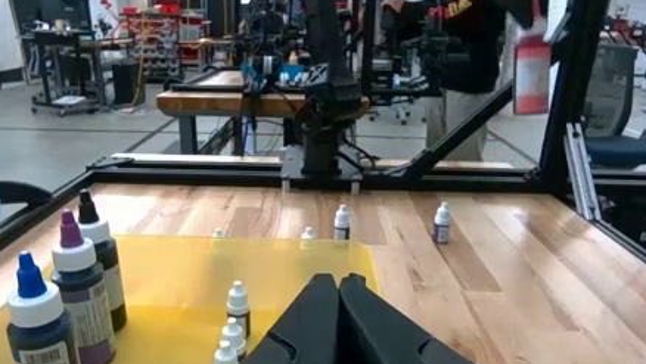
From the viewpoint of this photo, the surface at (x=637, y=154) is 265.9 cm away.
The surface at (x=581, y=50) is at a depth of 72.4 cm.
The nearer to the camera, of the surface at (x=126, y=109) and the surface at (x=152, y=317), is the surface at (x=152, y=317).
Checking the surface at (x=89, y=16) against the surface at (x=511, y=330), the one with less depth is the surface at (x=511, y=330).
